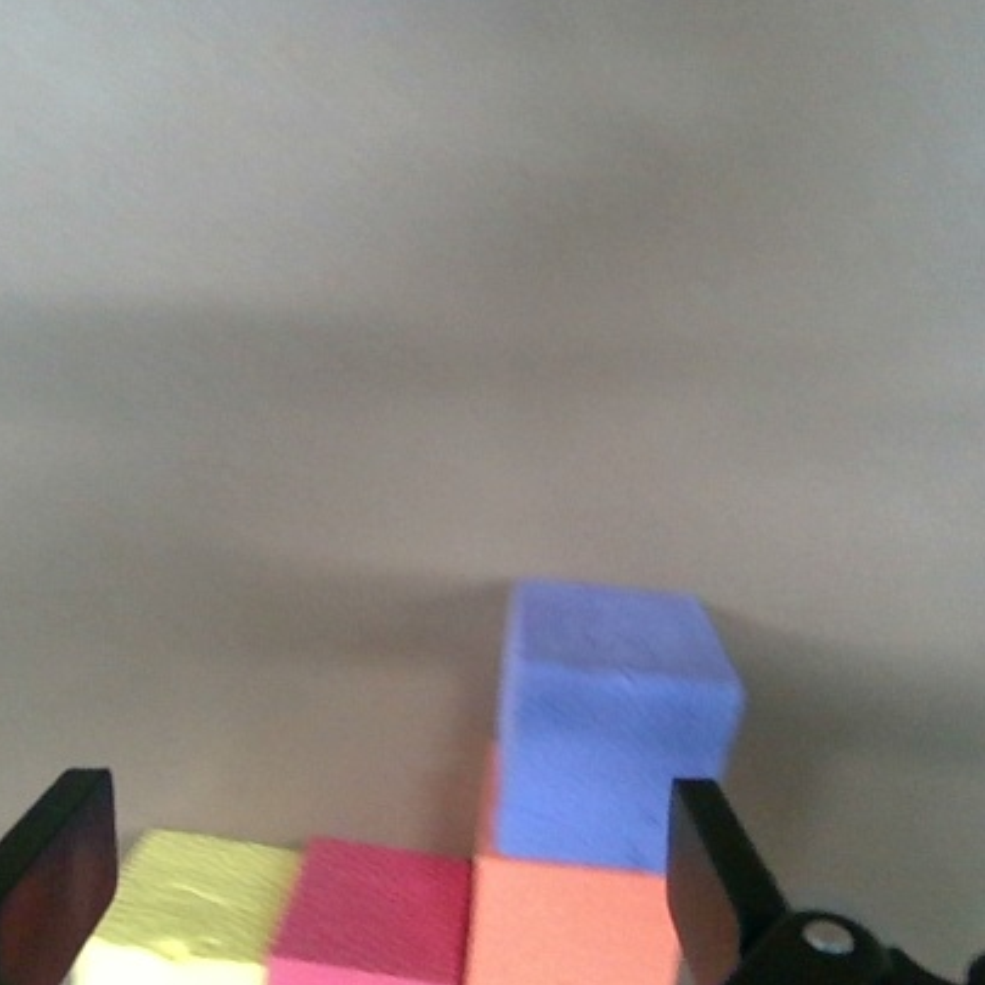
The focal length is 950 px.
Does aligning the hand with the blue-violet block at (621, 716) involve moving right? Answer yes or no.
Yes.
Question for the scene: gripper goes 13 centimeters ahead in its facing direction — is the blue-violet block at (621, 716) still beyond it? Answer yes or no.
No.
